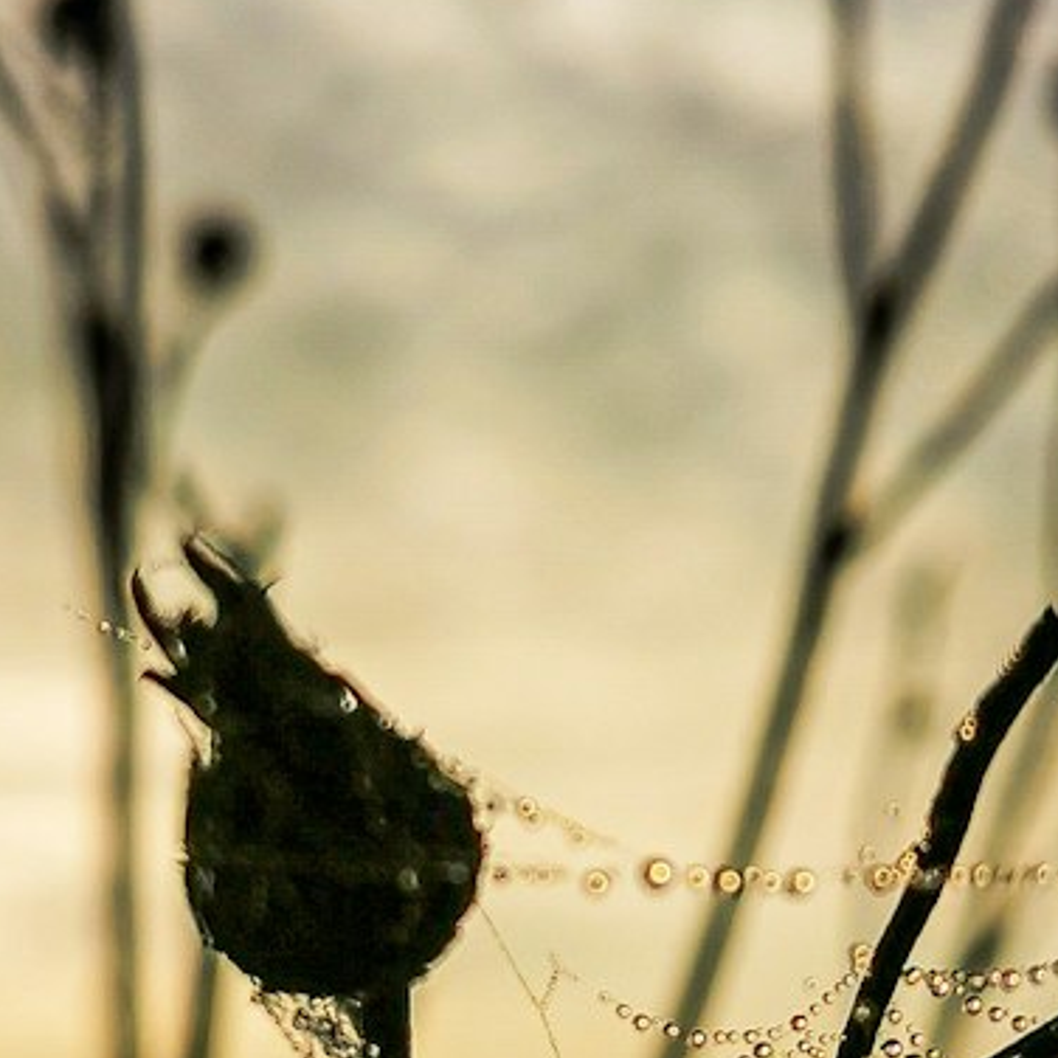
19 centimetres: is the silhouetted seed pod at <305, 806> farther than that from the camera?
No.
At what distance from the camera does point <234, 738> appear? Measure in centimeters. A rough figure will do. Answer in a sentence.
The distance from the camera to point <234, 738> is 10 centimetres.
